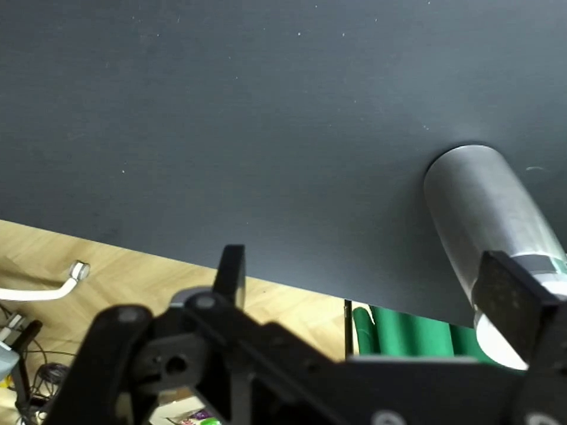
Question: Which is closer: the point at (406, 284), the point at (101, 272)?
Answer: the point at (406, 284)

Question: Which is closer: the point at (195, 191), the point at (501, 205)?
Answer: the point at (501, 205)

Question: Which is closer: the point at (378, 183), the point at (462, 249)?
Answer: the point at (462, 249)

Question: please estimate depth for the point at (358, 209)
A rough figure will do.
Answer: about 22 in

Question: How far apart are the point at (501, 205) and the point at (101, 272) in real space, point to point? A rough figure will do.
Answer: about 63 in

